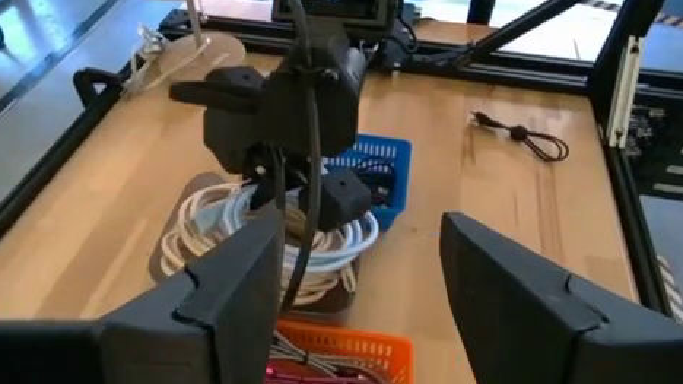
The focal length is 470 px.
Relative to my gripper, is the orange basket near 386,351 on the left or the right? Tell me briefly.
With respect to the fingers, the orange basket near 386,351 is located on the right.

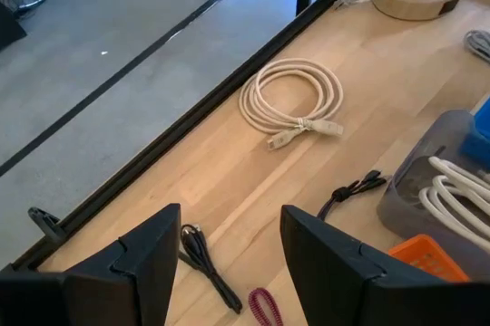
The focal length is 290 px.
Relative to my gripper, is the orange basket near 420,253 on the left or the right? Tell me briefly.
With respect to the fingers, the orange basket near 420,253 is located on the right.

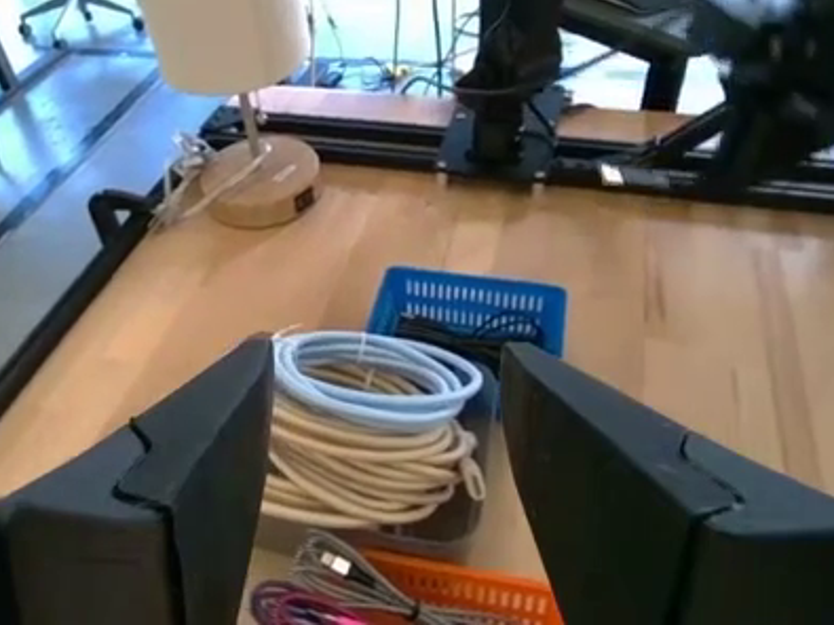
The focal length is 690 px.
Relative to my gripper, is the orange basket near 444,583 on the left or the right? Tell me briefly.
With respect to the fingers, the orange basket near 444,583 is located on the right.

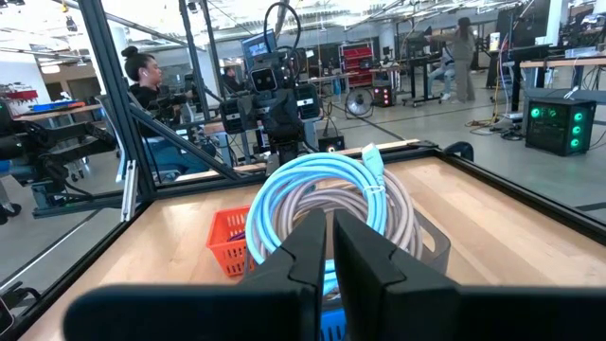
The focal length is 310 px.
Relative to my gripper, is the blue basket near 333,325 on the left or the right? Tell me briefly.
With respect to the fingers, the blue basket near 333,325 is located on the right.

